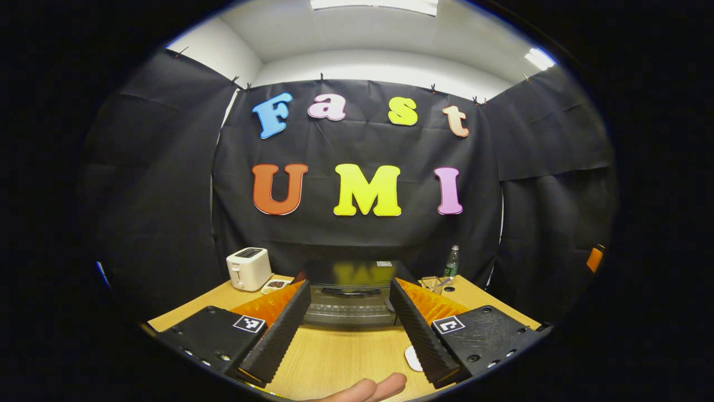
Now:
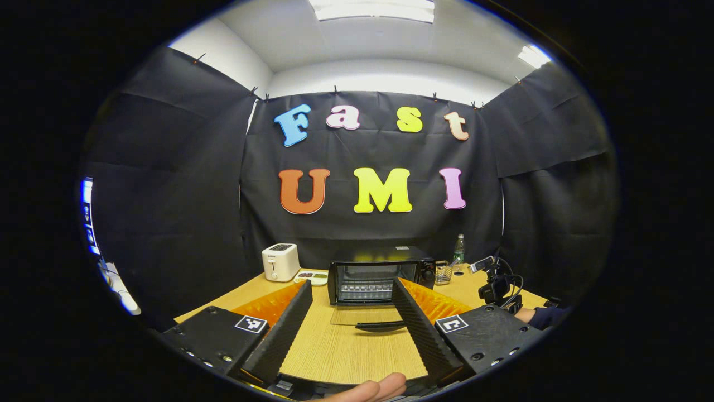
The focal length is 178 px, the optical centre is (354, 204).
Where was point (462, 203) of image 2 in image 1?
[458, 208]
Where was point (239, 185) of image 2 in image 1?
[211, 182]
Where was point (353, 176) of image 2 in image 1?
[334, 173]
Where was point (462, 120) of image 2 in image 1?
[462, 115]
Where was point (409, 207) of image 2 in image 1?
[398, 211]
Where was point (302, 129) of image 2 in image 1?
[281, 120]
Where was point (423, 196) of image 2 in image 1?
[414, 198]
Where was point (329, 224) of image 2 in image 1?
[306, 227]
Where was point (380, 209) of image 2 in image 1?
[364, 211]
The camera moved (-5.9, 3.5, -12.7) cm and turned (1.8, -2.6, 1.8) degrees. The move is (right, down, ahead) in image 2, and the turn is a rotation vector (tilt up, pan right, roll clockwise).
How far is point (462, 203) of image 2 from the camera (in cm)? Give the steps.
Match in image 1: (458, 208)
Lens distortion: too large to triangulate
Estimated depth: about 91.0 cm
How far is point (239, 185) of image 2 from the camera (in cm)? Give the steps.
Match in image 1: (211, 182)
Lens distortion: too large to triangulate
Estimated depth: about 90.3 cm
